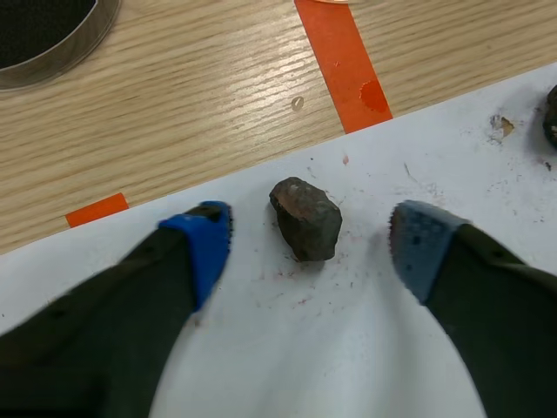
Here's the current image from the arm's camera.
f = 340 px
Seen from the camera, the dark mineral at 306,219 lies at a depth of 101 mm.
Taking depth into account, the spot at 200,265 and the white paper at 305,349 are 47 mm apart.
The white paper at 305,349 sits 119 mm from the camera.
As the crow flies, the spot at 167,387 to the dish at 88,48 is 121 mm.
